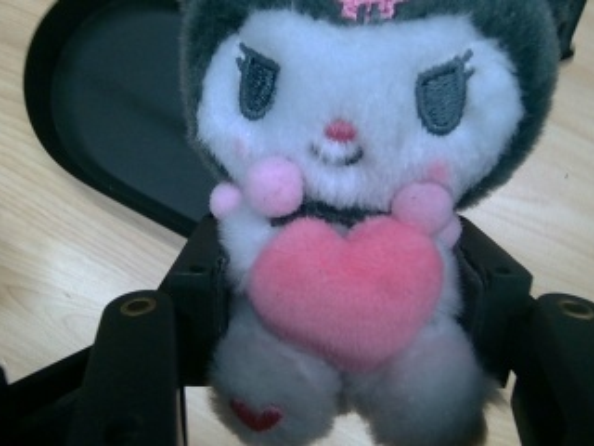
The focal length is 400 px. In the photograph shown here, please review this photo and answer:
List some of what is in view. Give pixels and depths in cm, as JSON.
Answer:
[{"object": "small plush toy", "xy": [342, 214], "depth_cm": 7.8}]

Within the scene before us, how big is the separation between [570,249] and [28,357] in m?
0.387

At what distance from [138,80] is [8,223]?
13.7 centimetres

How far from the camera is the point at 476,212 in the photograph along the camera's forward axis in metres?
0.284

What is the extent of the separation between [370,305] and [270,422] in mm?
29

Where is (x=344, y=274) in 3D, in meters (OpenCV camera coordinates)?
(0.008, 0.009, 0.068)

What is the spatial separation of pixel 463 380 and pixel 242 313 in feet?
0.138

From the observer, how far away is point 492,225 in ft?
0.929

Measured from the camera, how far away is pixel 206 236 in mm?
90

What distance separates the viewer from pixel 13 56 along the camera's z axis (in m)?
0.290

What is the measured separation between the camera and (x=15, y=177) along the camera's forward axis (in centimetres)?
28.6

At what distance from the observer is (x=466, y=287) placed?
8.0cm

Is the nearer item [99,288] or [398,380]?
[398,380]

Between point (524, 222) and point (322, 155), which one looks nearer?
point (322, 155)

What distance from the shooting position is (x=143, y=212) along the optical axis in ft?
0.897

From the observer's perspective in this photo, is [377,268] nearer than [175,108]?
Yes

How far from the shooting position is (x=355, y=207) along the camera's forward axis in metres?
0.077

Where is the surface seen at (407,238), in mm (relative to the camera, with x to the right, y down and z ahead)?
(20, 3, 73)
